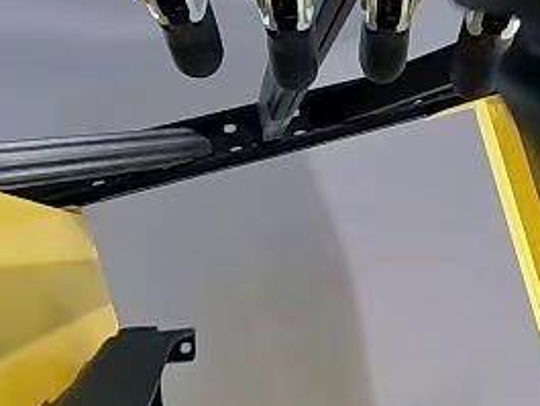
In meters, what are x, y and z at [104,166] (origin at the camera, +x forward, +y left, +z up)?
(0.454, 0.112, 0.025)

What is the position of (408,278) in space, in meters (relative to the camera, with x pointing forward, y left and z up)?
(0.920, -0.205, -0.111)

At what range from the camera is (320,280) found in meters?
0.901

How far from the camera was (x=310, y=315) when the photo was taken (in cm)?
89.5

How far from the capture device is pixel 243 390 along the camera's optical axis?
87.4cm

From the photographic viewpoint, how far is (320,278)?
35.50 inches

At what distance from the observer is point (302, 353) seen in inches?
34.98

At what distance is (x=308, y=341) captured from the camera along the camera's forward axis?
35.10 inches

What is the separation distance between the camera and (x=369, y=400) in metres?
0.896

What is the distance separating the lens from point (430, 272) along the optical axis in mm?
926

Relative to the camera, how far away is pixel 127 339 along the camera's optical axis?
25.2 centimetres
